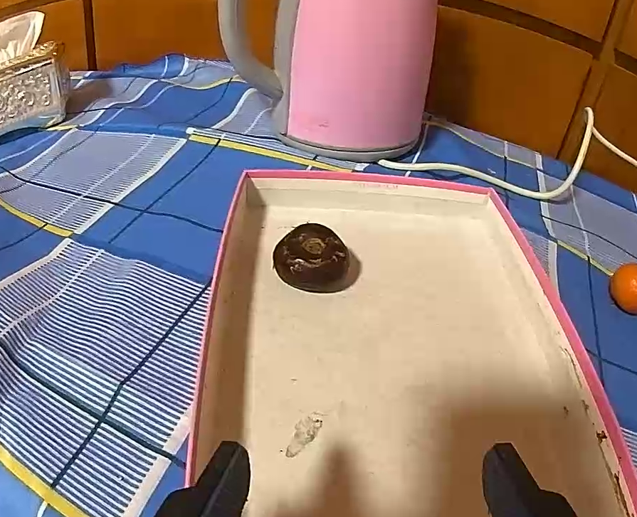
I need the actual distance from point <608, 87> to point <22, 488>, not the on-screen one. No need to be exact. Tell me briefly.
I'd say 25 in.
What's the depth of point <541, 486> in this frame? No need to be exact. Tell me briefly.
I'd estimate 6 in.
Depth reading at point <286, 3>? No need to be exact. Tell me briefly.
Around 12 in.
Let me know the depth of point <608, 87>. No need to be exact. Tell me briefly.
Depth: 16 in.
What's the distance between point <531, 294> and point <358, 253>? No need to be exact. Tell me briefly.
Best guess: 4 in.
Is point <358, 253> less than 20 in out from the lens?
Yes.
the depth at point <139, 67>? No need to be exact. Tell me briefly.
Close to 24 in.
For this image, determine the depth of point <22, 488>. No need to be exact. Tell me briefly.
I'd say 6 in.
